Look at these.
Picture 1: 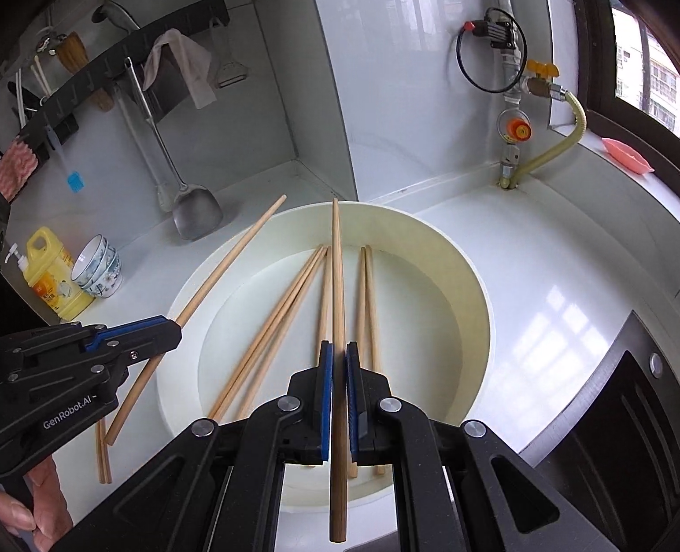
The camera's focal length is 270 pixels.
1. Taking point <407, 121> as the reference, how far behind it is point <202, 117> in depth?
9.7 centimeters
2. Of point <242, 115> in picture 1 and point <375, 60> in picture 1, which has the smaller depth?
point <375, 60> in picture 1
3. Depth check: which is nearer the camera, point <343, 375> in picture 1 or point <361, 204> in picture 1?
point <343, 375> in picture 1
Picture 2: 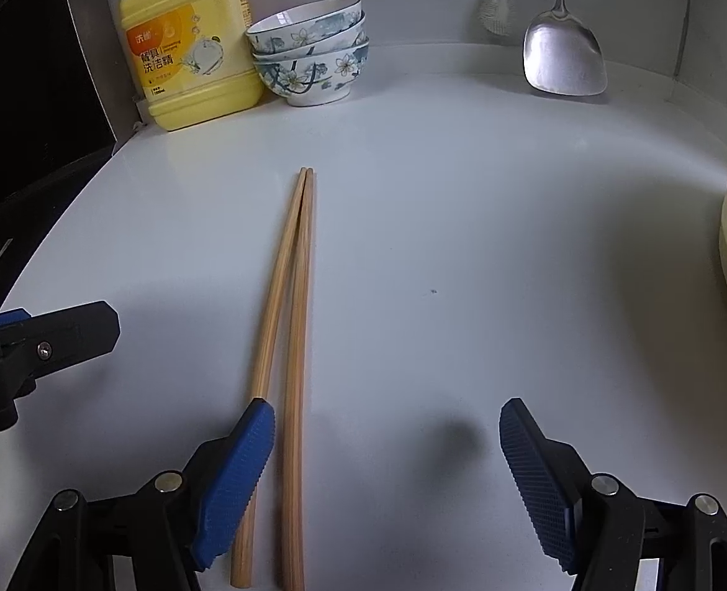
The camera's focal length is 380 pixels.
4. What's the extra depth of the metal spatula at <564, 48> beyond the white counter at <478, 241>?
10.0 centimeters
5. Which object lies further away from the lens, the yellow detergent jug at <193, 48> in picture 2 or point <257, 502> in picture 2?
the yellow detergent jug at <193, 48> in picture 2
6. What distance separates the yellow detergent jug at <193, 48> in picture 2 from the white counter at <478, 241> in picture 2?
34.7 centimeters
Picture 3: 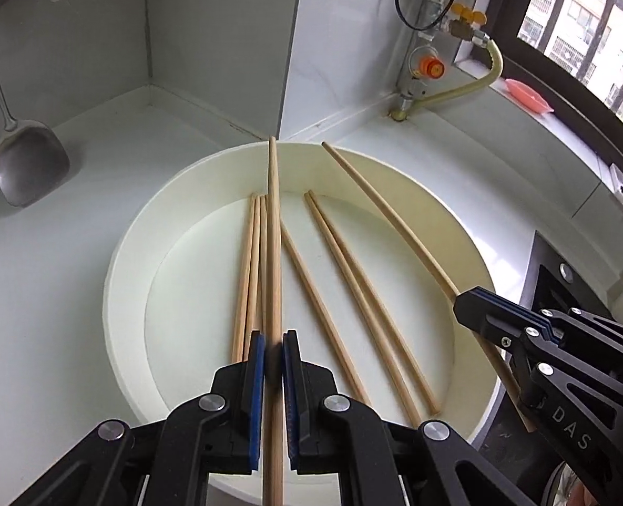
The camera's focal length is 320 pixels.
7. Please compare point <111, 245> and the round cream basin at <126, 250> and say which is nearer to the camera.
the round cream basin at <126, 250>
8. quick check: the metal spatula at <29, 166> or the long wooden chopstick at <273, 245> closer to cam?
the long wooden chopstick
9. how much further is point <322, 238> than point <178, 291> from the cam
6.1 centimeters
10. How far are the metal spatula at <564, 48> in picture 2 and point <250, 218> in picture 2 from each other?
34.4 centimeters
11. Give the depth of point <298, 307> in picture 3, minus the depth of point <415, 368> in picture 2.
10.7 centimeters
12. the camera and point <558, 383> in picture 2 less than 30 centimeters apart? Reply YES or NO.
YES
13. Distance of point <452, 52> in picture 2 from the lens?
37.7 centimeters
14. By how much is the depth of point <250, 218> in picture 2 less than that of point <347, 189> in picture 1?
13.5 centimeters
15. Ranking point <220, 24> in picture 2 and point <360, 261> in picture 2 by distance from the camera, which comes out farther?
point <220, 24> in picture 2
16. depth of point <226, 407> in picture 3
7.4 centimeters
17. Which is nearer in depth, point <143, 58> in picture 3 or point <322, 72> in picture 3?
point <322, 72> in picture 3
